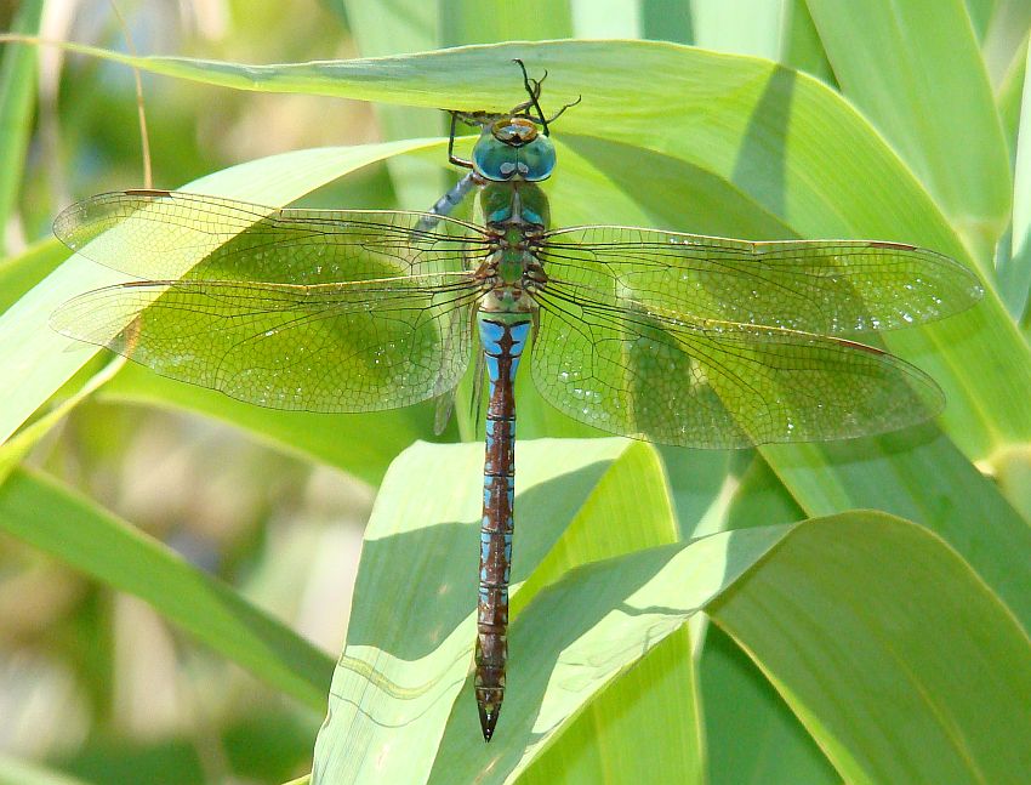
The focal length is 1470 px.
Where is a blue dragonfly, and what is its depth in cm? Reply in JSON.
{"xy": [511, 294], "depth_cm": 17.8}
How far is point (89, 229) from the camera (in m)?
0.155
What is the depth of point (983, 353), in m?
0.157
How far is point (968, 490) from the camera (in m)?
0.156
